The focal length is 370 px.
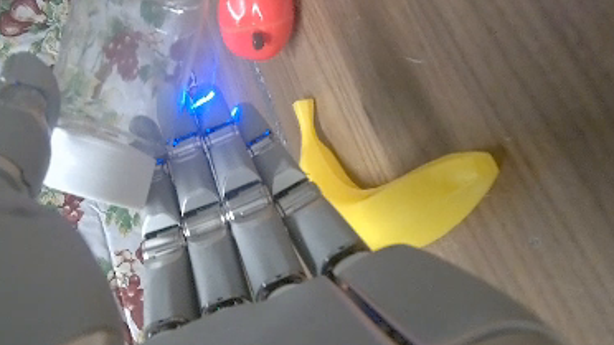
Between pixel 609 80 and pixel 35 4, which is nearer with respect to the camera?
pixel 609 80

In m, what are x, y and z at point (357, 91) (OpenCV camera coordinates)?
(0.027, -0.045, 0.250)

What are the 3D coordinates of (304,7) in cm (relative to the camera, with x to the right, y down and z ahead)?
(-0.6, -10.5, 27.8)

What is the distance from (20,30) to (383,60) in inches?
27.02

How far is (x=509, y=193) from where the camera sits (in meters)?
0.18

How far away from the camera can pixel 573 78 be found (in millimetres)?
148

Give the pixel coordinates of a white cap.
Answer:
(101, 170)

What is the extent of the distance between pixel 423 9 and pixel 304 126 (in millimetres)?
119

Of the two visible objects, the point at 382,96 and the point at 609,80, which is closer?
the point at 609,80

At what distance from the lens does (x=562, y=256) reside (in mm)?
164

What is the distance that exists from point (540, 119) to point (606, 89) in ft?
0.07

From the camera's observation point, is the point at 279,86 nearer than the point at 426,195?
No

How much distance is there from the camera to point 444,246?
215 mm

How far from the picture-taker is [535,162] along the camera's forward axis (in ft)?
0.54

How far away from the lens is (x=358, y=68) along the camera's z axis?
0.24m

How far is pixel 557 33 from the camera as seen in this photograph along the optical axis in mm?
150

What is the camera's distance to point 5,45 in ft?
1.87

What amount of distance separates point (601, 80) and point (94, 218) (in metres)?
0.56
